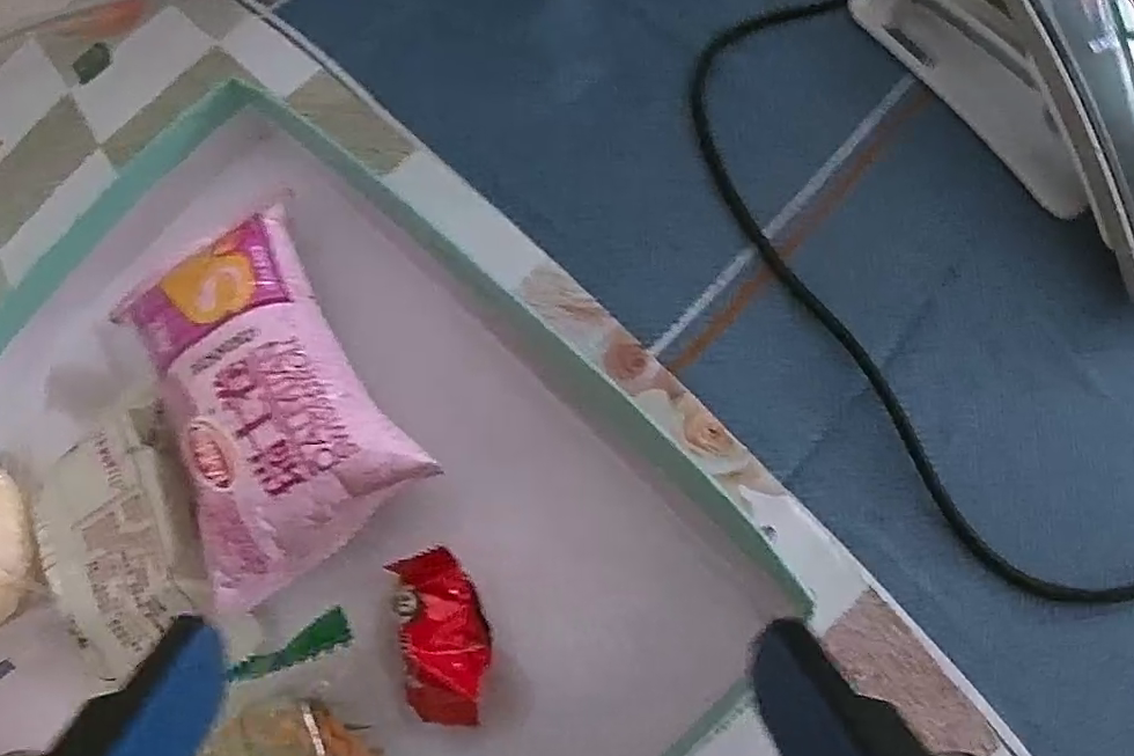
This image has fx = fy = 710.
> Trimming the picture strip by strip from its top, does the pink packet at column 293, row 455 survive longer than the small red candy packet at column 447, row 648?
No
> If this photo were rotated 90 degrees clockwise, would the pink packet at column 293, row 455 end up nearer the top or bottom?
Top
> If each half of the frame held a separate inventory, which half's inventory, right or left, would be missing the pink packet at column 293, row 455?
Right
